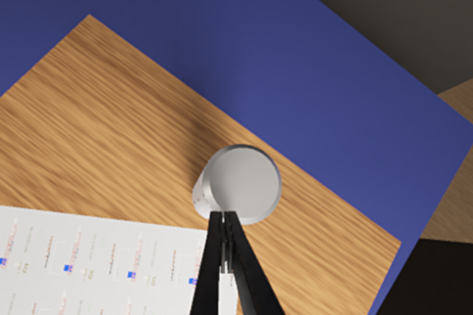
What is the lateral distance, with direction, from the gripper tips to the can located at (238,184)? That's 11 millimetres to the right.
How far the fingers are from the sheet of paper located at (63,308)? Distance is 214 millimetres.
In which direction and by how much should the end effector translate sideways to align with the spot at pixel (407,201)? Around 244 millimetres to the right.
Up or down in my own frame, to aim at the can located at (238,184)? Direction: up.
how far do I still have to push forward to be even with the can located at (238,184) 17 millimetres in the pointing direction.
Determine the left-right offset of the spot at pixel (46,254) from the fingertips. 175 millimetres to the left.
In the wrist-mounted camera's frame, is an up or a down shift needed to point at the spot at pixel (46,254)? It has to go down to point at the spot at pixel (46,254).
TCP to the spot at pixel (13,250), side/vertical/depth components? Estimate: 207 millimetres to the left, 81 millimetres down and 89 millimetres forward.
